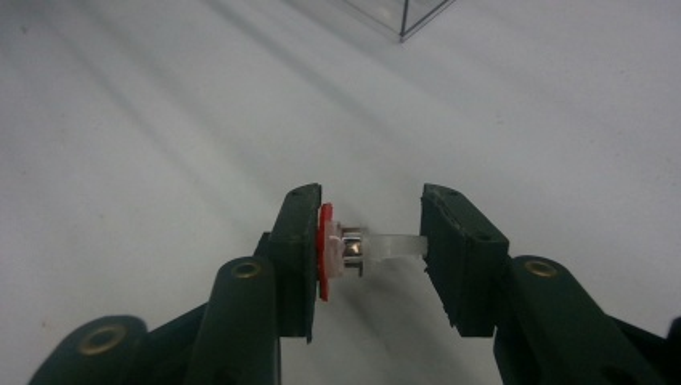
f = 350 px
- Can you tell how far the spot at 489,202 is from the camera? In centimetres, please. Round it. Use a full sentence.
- The spot at 489,202 is at a depth of 13 cm.
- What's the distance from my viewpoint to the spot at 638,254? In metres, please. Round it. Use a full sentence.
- Measured from the camera, the spot at 638,254 is 0.12 m away.
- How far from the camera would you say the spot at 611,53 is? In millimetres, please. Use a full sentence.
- Relative to the camera, the spot at 611,53 sits at a depth of 161 mm.
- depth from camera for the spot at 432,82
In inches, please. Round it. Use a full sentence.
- Along the camera's viewing axis, the spot at 432,82 is 6 in out.
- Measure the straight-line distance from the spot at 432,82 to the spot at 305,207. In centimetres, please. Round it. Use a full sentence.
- A straight line from the spot at 432,82 to the spot at 305,207 would be 11 cm long.
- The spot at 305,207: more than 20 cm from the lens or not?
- no
